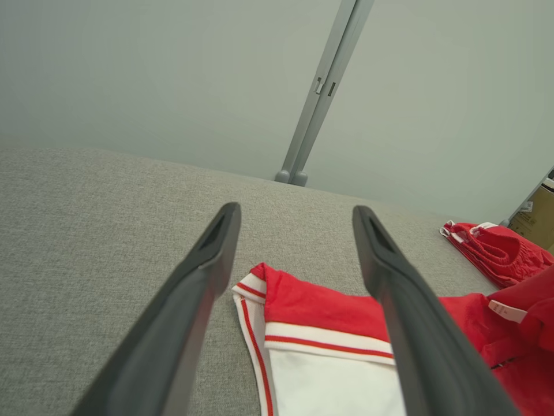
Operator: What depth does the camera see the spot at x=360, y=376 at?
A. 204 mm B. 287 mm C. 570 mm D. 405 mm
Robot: A
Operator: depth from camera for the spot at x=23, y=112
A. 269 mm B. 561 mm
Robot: B
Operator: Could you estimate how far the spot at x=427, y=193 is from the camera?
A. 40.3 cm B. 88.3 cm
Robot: B
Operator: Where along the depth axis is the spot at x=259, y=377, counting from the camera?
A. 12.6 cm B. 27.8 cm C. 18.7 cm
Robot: C
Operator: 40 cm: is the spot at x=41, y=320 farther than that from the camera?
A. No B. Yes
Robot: A
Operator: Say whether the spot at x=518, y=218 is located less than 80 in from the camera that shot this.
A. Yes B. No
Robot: A
